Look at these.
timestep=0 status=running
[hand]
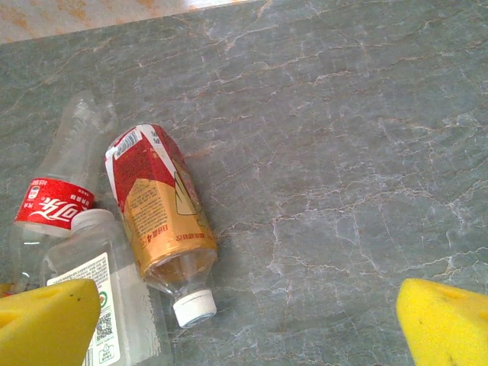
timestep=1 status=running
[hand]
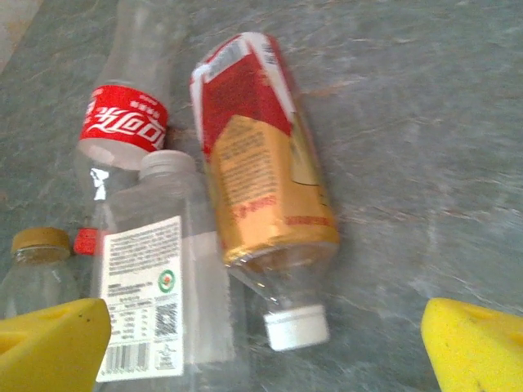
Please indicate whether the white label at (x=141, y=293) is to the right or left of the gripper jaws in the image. left
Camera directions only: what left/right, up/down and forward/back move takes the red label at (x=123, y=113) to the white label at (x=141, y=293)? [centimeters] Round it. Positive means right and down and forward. (3, 12, -5)
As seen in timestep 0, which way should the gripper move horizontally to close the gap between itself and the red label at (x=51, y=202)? left
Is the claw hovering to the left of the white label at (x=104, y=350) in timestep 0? No
